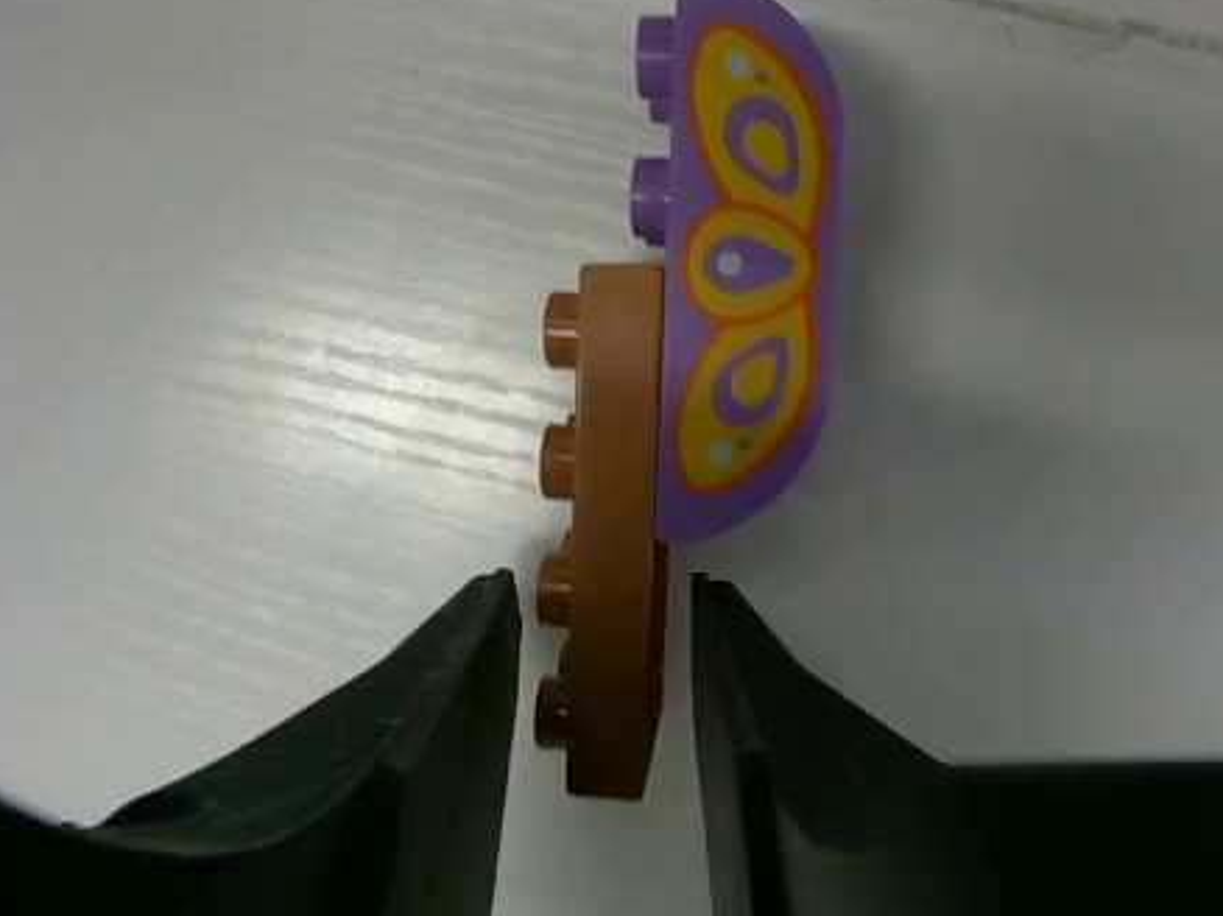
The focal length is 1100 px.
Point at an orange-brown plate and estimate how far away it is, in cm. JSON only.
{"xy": [610, 554], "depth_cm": 12.7}
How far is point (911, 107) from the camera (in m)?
0.145
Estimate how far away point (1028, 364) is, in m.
0.149
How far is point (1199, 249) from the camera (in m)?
0.145
